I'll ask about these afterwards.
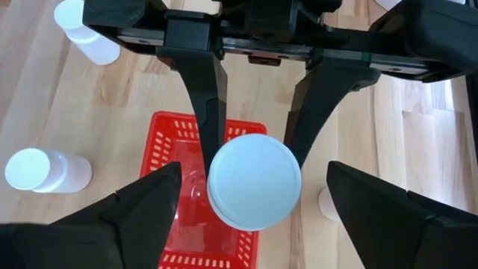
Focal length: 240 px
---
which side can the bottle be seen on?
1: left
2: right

1: left

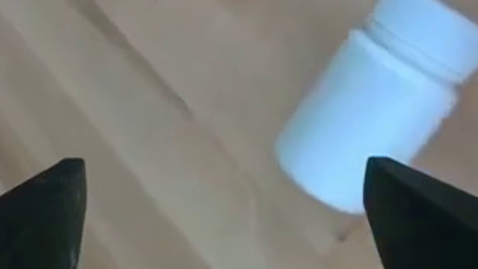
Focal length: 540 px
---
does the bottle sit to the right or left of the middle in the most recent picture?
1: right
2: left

1: right

